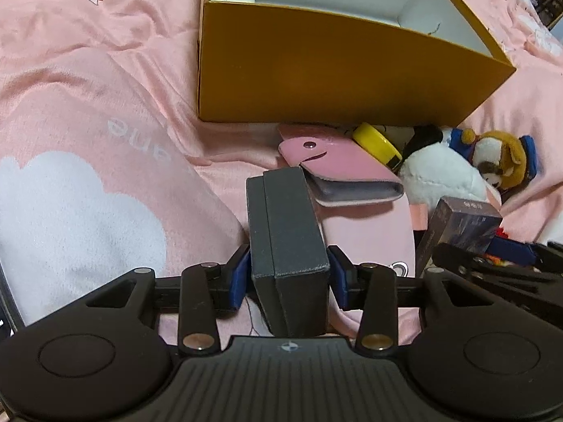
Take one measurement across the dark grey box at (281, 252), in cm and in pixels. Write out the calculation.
Actual size ≈ 3.0 cm
Edge pixels: (251, 255), (326, 250)
Size in the image = sqrt((326 - 251)^2 + (255 - 250)^2) = 75 px
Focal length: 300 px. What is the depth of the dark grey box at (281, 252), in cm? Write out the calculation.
Distance from the camera = focal length * actual size / size in the image = 300 * 3.0 / 75 = 12.0 cm
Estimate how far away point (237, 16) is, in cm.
15.1
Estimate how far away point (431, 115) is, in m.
0.27
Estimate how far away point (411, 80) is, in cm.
22.3
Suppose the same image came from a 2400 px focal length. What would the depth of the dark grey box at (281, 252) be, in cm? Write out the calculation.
Distance from the camera = focal length * actual size / size in the image = 2400 * 3.0 / 75 = 96.0 cm
